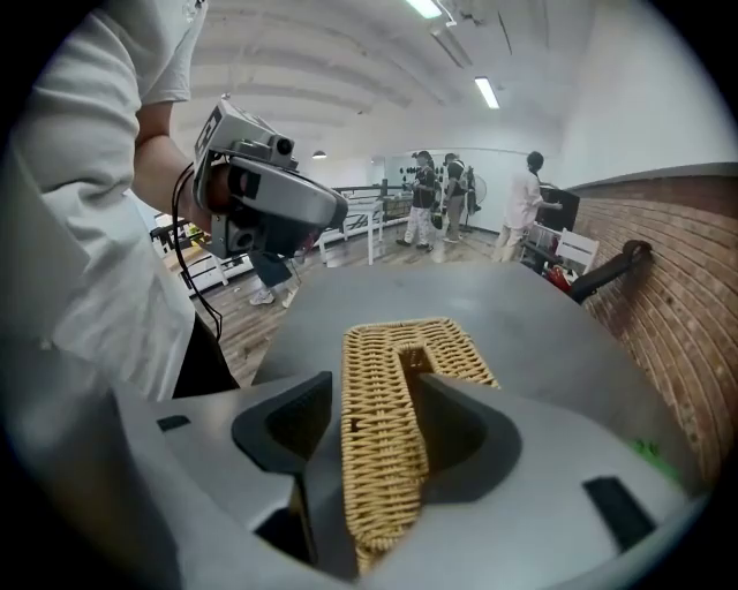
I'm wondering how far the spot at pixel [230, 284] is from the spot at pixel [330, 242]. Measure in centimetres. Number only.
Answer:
206.6
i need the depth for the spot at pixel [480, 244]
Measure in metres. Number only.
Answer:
3.402
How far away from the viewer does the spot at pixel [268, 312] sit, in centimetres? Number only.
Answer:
158.3
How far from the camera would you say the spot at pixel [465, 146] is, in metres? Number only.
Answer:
3.723
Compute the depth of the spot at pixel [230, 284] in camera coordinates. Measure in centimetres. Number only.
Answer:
209.0
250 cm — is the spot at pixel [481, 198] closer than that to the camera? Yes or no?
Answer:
No
